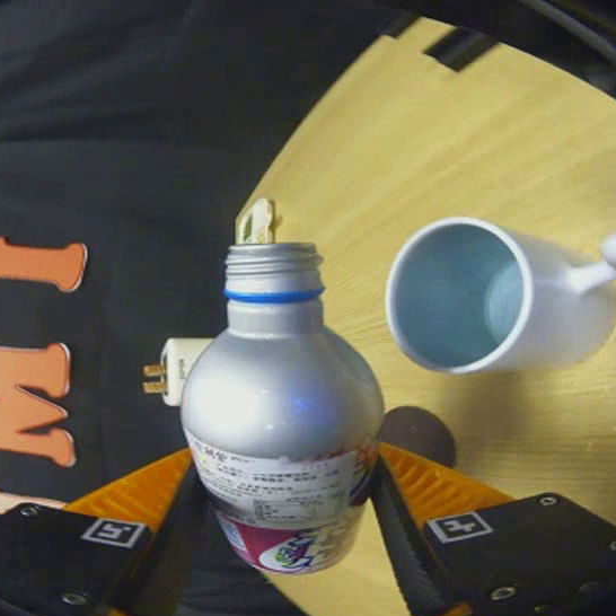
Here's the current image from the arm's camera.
The bottle near column 281, row 412 is how far from the camera (inches)? Tell me briefly.
=> I'd say 3.4 in.
Estimate the bottle near column 281, row 412's real width, not how big it looks in the image. Give it in inches. Tell me briefly.
=> My estimate is 2.2 in.
What is the distance between the dark round coaster near column 412, row 429 and the bottle near column 281, row 412, measured point to point (inches)? Tell me briefly.
=> I get 6.3 in.
